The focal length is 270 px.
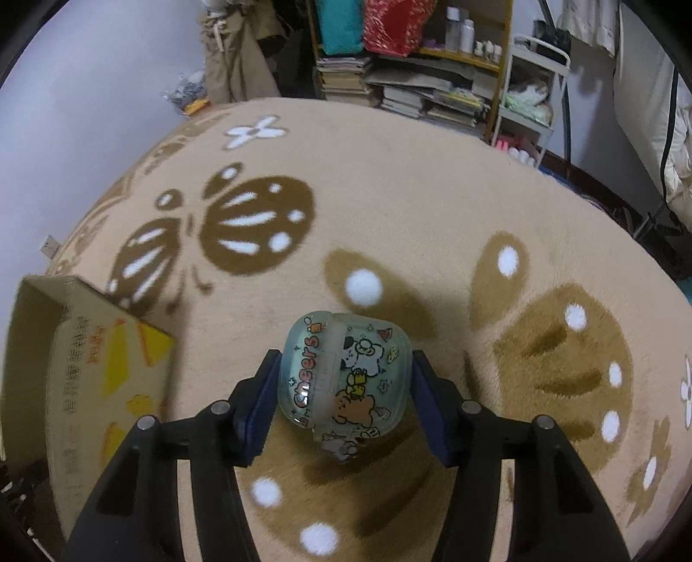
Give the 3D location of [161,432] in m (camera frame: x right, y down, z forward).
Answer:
(-0.058, 0.046, 0.060)

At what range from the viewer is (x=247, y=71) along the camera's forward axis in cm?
75.8

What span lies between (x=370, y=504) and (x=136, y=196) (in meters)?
0.445

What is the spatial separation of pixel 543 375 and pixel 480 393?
0.173ft

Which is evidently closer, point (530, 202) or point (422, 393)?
point (422, 393)

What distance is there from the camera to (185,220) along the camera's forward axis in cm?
23.5

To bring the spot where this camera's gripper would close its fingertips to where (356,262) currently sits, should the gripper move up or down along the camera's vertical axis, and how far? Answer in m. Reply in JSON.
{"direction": "up", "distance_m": 0.055}

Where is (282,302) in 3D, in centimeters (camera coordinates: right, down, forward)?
(-4.4, 1.1, 18.8)

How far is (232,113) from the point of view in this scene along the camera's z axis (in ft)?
1.263

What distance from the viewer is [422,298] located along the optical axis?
0.595 feet

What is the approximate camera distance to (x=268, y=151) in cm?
27.8

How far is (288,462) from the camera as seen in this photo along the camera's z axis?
14.1 cm

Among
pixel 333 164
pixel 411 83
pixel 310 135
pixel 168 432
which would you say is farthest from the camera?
pixel 411 83

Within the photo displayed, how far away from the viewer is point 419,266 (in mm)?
192

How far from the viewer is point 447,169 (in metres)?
0.245

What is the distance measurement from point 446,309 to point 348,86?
99.8cm

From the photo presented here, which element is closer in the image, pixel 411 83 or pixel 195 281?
pixel 195 281

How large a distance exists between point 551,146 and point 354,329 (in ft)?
4.196

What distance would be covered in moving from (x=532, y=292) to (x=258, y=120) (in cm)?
41.4

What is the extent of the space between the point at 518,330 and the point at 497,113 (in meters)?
0.848

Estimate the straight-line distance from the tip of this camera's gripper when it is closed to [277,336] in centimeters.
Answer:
6.8

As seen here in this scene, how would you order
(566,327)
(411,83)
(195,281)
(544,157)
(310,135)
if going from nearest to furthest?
(566,327) < (195,281) < (310,135) < (411,83) < (544,157)

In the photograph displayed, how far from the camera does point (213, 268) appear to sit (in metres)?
0.207

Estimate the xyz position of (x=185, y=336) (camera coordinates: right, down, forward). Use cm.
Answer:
(-12.6, 3.9, 18.4)

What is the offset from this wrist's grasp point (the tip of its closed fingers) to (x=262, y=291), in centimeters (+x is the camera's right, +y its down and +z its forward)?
(-6.2, -3.4, 6.4)

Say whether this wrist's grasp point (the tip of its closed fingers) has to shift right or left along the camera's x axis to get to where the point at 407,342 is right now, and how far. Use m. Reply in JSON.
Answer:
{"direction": "right", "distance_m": 0.025}

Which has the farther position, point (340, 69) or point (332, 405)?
point (340, 69)
